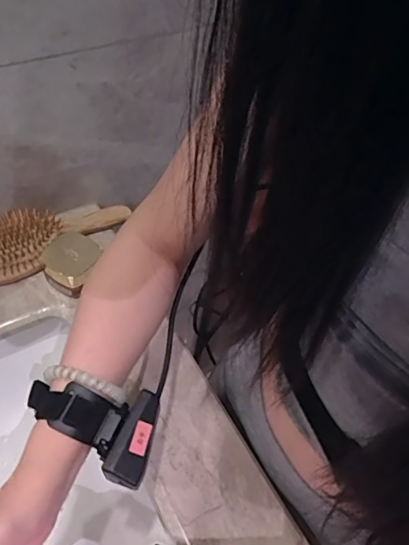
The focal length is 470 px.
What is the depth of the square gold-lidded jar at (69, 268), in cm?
56.5
